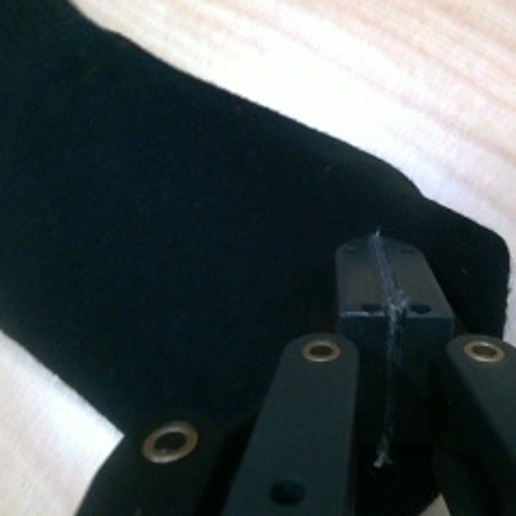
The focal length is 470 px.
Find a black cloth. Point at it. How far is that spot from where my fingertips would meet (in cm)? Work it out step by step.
Where the fingertips would meet: pixel (365, 284), depth ≈ 11.2 cm
Black cloth: pixel (130, 211), depth ≈ 12.1 cm
Forward = object depth - fingertip depth = 12.1 - 11.2 = 0.9 cm
Right of the fingertips ≈ -6.0 cm
Down from the fingertips ≈ -1.8 cm
Straight-line distance = sqrt(forward^2 + right^2 + down^2) = sqrt(0.9^2 + (-6.0)^2 + (-1.8)^2) = 6.3 cm
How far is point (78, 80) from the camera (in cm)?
14.2
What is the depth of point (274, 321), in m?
0.104
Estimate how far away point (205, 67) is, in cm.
14.5
